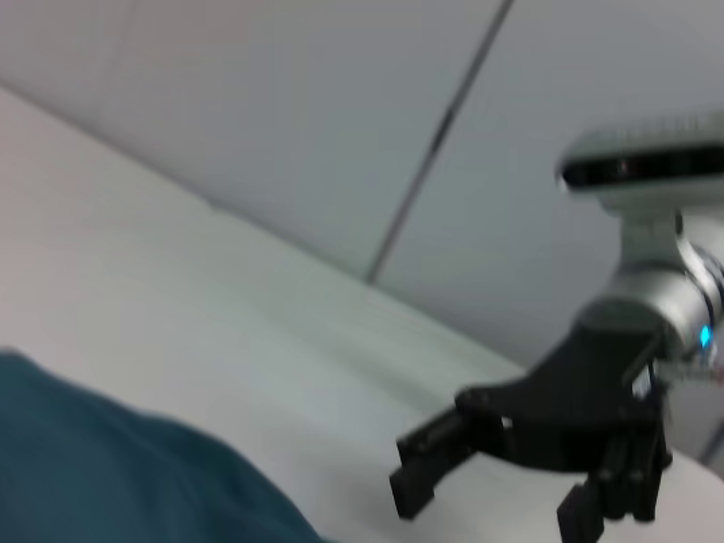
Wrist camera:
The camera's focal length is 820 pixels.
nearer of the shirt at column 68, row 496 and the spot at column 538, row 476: shirt at column 68, row 496
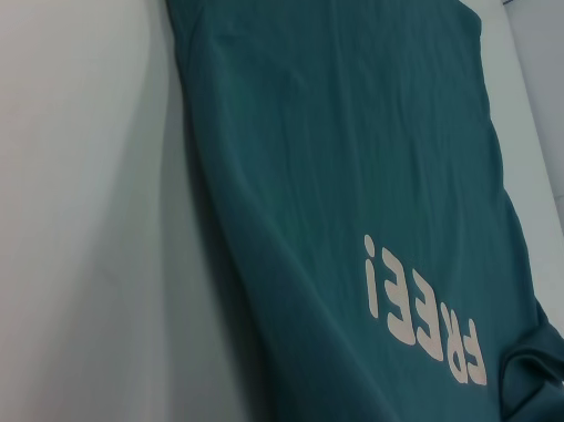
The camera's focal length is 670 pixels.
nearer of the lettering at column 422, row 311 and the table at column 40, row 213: table
